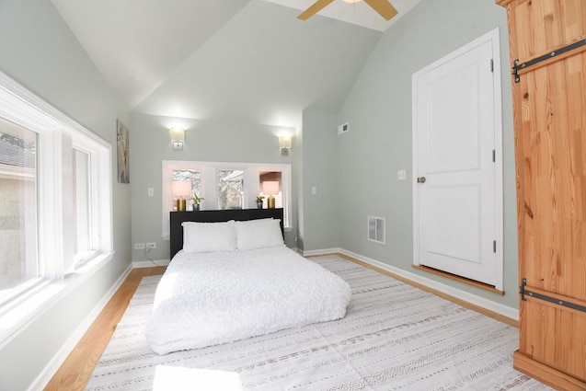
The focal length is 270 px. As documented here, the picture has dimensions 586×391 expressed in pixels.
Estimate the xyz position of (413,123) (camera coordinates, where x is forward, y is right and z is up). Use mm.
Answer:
(3199, 1448, 864)

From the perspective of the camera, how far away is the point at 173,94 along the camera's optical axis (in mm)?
3722

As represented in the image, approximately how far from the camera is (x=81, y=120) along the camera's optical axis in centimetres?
212

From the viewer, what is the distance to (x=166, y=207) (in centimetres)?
409

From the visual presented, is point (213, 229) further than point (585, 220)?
Yes

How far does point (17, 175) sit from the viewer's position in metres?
1.64

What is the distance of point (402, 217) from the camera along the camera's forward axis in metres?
3.41

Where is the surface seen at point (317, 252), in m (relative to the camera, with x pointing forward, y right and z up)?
(4.53, 0.42, -0.97)

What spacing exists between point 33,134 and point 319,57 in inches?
126

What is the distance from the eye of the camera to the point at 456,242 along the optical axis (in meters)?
2.73

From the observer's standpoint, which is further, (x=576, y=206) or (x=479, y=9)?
(x=479, y=9)

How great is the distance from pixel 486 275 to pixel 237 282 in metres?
2.26

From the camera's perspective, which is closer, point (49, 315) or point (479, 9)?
point (49, 315)

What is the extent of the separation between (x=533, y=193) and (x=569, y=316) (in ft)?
2.18

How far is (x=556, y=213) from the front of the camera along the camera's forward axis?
4.77ft

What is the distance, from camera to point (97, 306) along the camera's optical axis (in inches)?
95.4

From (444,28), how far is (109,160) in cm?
382

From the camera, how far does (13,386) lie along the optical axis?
126 centimetres

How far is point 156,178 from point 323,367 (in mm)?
3513

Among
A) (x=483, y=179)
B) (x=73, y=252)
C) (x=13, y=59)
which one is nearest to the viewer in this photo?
(x=13, y=59)

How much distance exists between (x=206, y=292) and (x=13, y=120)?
1595 millimetres

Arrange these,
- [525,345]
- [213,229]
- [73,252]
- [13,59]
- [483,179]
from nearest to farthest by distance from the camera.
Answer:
[13,59]
[525,345]
[73,252]
[483,179]
[213,229]

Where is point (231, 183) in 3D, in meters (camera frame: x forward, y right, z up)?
(4.51, -1.05, 0.20)
